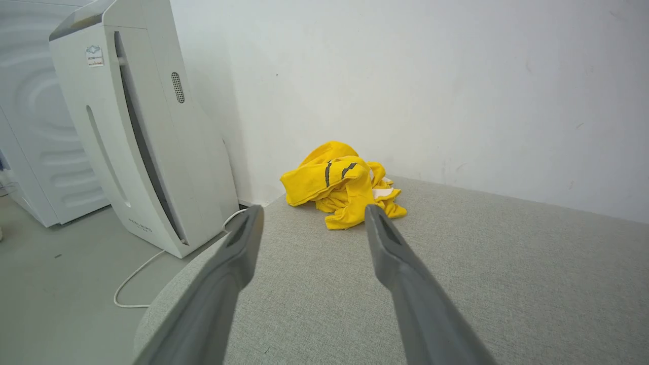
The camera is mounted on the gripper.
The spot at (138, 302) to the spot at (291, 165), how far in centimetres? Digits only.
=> 65.1
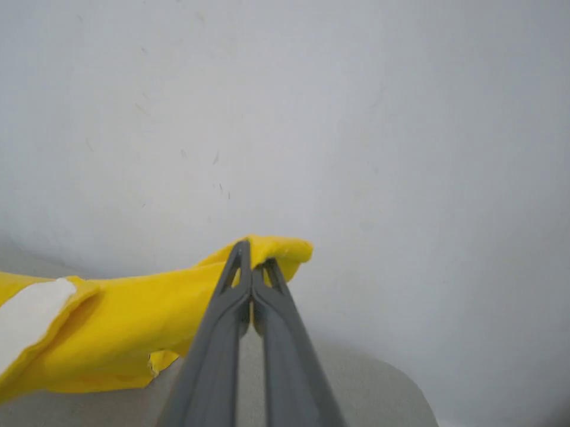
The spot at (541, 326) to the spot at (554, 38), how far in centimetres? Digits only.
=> 51.8
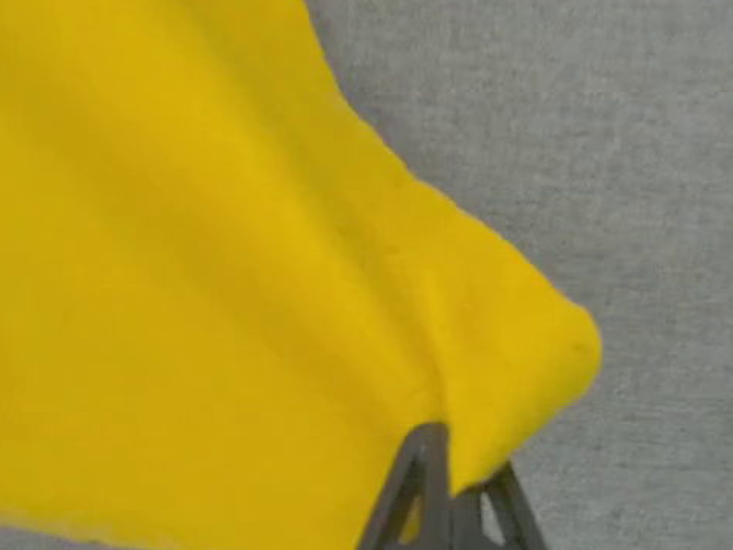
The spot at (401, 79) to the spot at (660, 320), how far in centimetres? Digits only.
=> 7.6
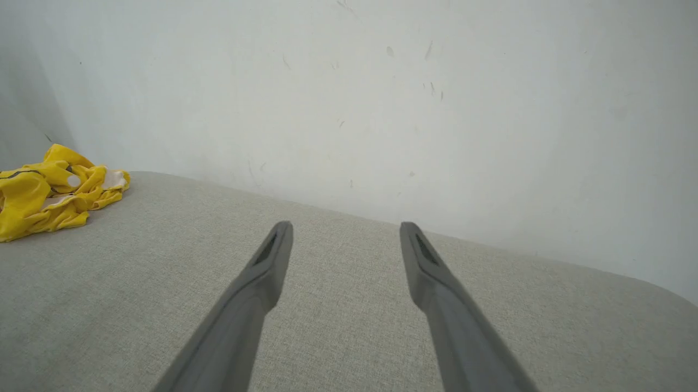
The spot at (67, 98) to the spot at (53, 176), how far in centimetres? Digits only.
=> 65.0
